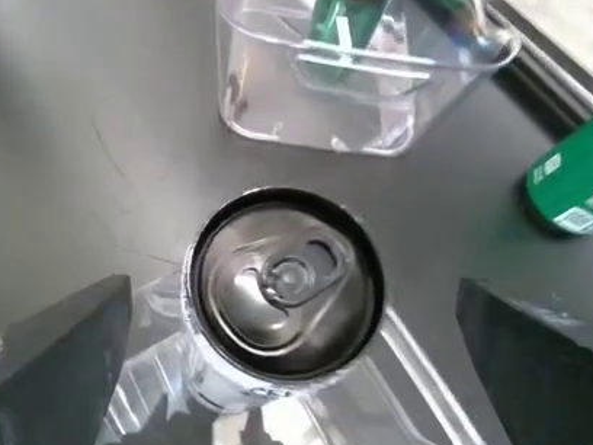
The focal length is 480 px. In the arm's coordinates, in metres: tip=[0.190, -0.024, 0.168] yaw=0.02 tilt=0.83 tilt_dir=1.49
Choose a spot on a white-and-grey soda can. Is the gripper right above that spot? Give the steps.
White-and-grey soda can: at (287, 285)
Going straight down, the gripper lands at: (281, 316)
Gap right in the picture ≈ 0.002 m
Gap up in the picture ≈ 0.008 m
Picture right, in the arm's axes = (cos(yaw), sin(yaw)) = (cos(0.02), sin(0.02)) = (1.000, 0.020)
Picture up, in the arm's axes = (-sin(yaw), cos(yaw)) = (-0.020, 1.000)
Move = gap right × picture right + gap up × picture up = 0.002 × (1.000, 0.020) + 0.008 × (-0.020, 1.000) = (0.002, 0.008) m
New position = tip + move = (0.190, -0.024) + (0.002, 0.008) = (0.192, -0.016) m
Distance to move = √(0.002² + 0.008²) = 0.008 m
Lined up (within 0.02 m)? 0.008 < 0.02, so yes
